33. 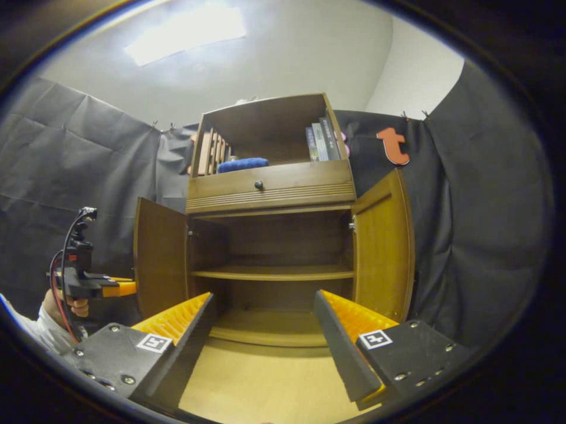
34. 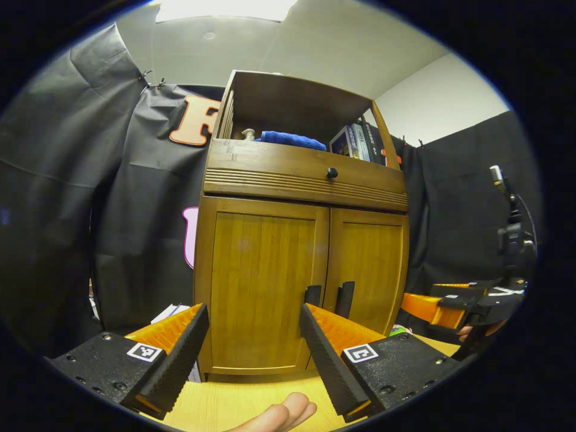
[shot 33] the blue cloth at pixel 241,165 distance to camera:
0.677 metres
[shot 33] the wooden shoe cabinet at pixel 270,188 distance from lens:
0.612 metres
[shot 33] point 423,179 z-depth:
0.947 metres
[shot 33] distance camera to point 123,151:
0.737 metres
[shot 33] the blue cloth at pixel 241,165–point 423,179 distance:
1.084 metres
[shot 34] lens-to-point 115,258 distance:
0.417 metres
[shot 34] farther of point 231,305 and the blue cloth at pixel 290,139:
The blue cloth at pixel 290,139
